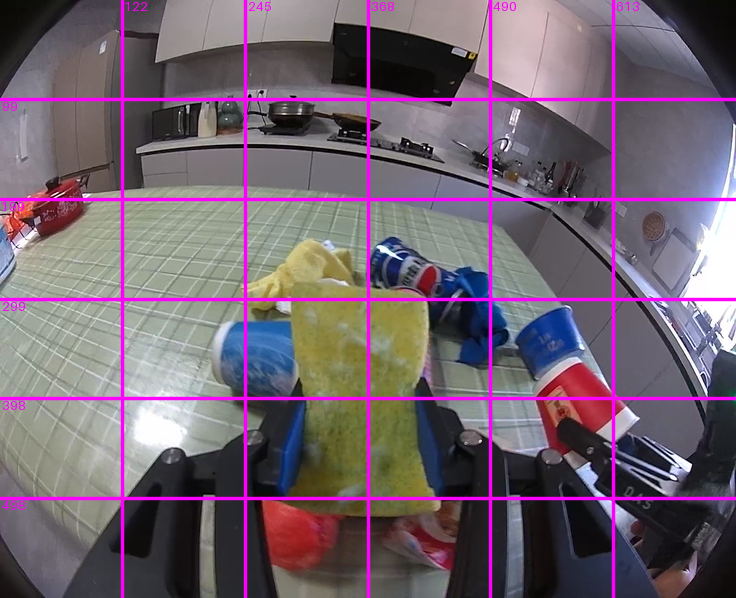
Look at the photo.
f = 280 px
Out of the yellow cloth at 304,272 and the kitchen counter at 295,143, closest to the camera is the yellow cloth.
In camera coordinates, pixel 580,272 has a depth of 126.5 centimetres.
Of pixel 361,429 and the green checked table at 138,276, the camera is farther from the green checked table at 138,276.
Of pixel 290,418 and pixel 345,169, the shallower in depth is pixel 290,418.
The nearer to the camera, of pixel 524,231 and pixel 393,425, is pixel 393,425.
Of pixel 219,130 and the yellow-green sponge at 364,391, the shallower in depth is the yellow-green sponge at 364,391.
